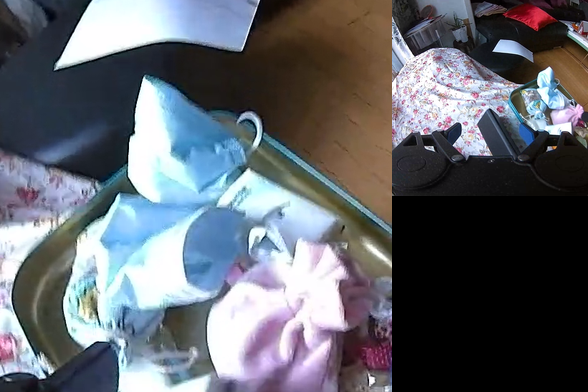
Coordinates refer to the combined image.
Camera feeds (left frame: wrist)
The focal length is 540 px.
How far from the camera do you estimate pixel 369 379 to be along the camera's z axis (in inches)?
8.44

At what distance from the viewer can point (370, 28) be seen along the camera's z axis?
3.015ft

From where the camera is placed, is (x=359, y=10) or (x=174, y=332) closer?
(x=174, y=332)

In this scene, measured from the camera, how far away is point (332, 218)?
0.918ft

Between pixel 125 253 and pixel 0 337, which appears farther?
pixel 0 337

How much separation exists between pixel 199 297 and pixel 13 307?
0.472ft

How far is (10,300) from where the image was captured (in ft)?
1.166

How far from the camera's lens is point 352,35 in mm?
923

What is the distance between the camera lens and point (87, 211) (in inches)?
13.92

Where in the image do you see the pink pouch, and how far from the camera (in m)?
(281,321), 0.214 m

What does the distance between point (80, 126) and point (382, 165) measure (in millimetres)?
428

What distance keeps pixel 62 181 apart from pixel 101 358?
17.33 inches

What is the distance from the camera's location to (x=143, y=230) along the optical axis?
25.9 centimetres

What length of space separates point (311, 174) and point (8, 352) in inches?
9.09

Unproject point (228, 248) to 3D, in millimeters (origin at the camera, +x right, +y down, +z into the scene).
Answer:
(15, 24, 246)

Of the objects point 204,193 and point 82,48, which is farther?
point 82,48

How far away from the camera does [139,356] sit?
0.273m

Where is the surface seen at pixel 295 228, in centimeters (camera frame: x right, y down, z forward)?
(5.3, 1.8, 28.3)
